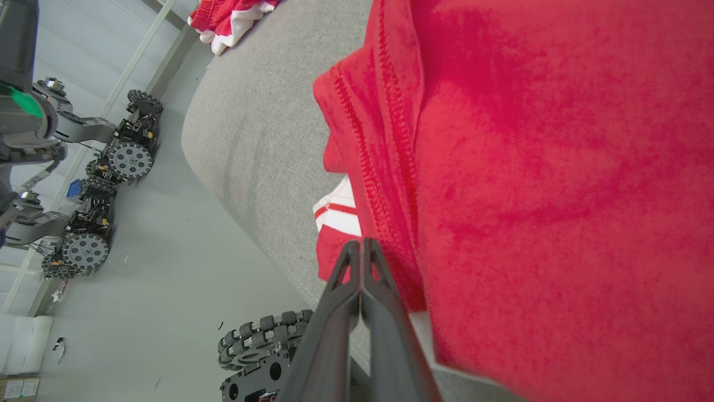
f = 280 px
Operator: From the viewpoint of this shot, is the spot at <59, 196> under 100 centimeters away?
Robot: nope
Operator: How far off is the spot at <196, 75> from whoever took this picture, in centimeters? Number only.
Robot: 169.8
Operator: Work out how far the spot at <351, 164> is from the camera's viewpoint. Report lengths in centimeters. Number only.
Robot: 11.5
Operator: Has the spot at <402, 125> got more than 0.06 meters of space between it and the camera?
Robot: yep
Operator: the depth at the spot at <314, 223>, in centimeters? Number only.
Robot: 17.3
